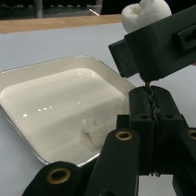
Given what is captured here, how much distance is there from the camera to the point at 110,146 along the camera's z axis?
6.7cm

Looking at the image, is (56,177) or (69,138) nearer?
(56,177)

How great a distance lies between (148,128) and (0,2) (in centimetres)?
214.7

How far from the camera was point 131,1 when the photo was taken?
3.736ft

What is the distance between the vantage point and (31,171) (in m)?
0.180

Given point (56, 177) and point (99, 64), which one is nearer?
point (56, 177)

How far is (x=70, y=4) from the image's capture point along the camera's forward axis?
7.303 feet

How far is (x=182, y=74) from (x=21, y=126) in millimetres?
284

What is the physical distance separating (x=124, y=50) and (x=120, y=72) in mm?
16

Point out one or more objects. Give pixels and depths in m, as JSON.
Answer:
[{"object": "enamel tray", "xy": [19, 79], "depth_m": 0.261}]

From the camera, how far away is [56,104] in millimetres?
244

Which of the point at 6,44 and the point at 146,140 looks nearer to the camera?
the point at 146,140

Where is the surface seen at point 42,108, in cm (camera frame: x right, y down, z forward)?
(-6.0, 1.2, 23.6)

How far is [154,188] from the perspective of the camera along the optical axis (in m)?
0.181

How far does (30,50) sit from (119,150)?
30.3 centimetres

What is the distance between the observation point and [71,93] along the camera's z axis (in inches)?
10.44

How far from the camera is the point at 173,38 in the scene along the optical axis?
88 millimetres

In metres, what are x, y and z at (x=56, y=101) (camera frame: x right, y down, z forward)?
(-0.048, 0.004, 0.249)
